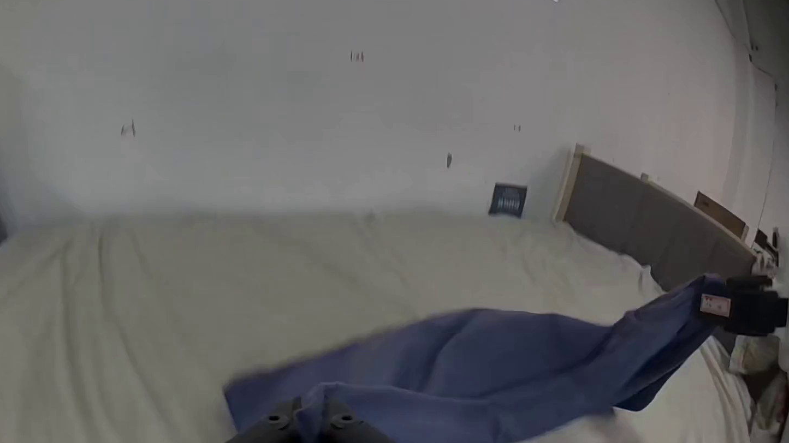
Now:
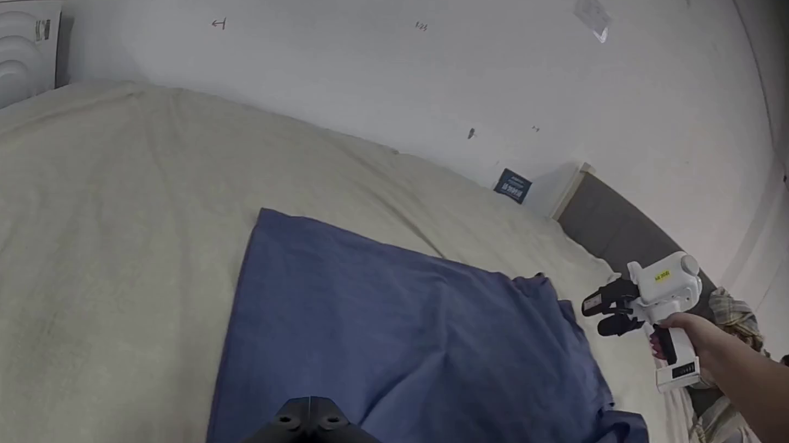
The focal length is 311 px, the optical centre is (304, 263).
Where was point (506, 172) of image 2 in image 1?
[497, 187]
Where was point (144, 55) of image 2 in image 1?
[65, 186]
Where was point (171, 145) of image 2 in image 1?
[91, 359]
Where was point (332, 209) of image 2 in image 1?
hidden
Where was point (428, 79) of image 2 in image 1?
[383, 116]
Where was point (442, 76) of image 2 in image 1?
[397, 107]
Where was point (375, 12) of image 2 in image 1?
[297, 57]
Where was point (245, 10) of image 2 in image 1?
[149, 104]
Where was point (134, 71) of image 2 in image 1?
[61, 206]
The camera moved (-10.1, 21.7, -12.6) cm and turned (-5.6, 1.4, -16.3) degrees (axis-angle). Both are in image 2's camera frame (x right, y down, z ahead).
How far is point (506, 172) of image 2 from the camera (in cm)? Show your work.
Same point in image 1: (497, 187)
Lens distortion: too large to triangulate
Estimated depth ~ 108.1 cm
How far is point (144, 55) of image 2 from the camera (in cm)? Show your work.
Same point in image 1: (65, 186)
Lens distortion: too large to triangulate
Estimated depth ~ 85.6 cm
